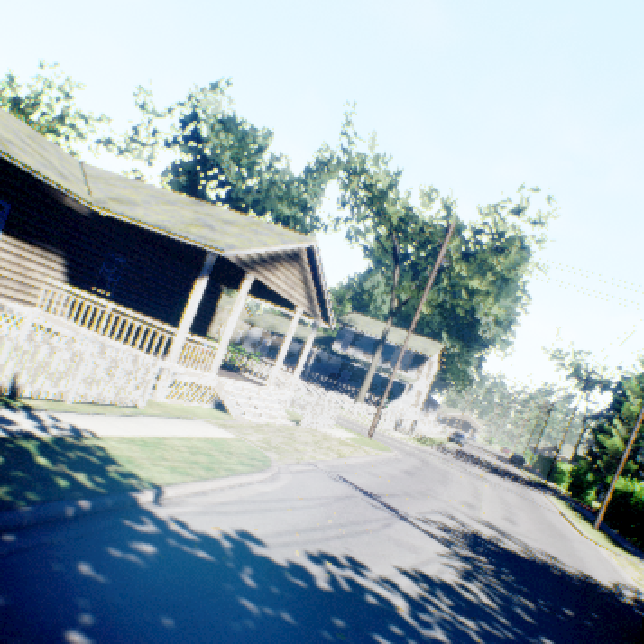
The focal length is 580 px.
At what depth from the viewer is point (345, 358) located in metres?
57.9

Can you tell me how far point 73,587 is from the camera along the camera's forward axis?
470 cm

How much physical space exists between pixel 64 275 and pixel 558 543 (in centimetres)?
1791

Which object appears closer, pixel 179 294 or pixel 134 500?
pixel 134 500

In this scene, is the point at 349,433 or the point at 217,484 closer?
the point at 217,484

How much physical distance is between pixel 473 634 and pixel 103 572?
15.4 feet

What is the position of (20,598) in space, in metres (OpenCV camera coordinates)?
(-2.32, 2.13, 4.28)

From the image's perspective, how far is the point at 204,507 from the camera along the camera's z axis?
8188 mm

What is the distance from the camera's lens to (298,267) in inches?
861

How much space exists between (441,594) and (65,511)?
5.36 meters

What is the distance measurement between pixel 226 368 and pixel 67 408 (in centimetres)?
1552

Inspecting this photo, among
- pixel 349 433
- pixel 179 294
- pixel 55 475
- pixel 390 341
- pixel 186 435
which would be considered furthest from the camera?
pixel 390 341

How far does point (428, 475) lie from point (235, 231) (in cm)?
1267

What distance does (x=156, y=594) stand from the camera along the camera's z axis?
5.07 metres

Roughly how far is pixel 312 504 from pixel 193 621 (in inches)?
244

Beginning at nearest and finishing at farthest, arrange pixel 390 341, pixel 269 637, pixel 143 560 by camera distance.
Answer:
pixel 269 637 → pixel 143 560 → pixel 390 341

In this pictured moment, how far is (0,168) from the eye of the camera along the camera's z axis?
15656 mm

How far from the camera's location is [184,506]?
794 cm

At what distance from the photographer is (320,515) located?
10.2 m

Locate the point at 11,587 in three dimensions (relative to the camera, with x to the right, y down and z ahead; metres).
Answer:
(-2.44, 2.09, 4.38)

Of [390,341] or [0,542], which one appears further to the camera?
[390,341]

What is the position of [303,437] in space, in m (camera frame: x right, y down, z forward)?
(-0.62, 4.11, 20.03)

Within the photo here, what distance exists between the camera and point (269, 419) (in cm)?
2044
